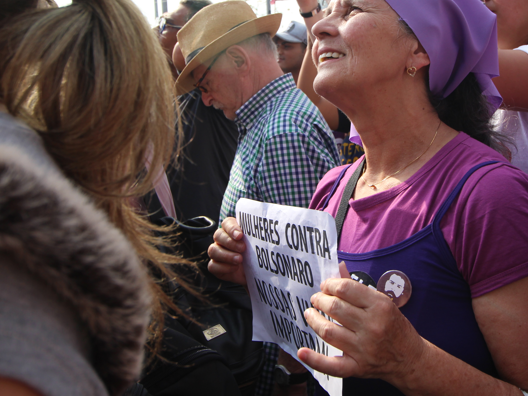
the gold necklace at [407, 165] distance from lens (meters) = 0.964
